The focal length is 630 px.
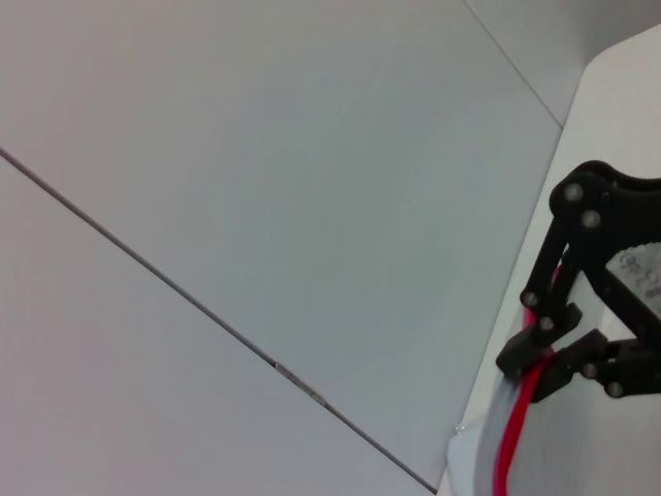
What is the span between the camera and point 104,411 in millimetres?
333

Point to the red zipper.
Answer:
(513, 435)

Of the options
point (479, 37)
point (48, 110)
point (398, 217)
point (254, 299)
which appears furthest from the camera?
point (479, 37)

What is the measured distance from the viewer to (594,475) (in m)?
0.379

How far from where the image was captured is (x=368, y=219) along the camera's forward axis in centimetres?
46.7

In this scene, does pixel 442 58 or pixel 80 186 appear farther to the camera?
pixel 442 58

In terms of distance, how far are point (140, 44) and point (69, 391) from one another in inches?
8.02

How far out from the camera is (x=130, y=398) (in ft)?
1.124

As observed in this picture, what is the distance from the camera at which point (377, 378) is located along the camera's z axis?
44.7cm

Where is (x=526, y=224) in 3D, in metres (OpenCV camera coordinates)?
(0.187, -0.024, 0.585)

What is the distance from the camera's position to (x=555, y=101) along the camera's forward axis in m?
0.654

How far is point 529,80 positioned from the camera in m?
0.630

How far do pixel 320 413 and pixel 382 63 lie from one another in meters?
0.277

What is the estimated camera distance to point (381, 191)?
479mm

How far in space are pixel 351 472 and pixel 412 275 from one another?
152 millimetres

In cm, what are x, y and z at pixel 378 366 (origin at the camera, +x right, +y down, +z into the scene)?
(3.9, 8.3, 44.9)

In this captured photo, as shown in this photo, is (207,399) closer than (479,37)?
Yes

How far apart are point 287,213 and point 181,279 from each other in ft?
0.296
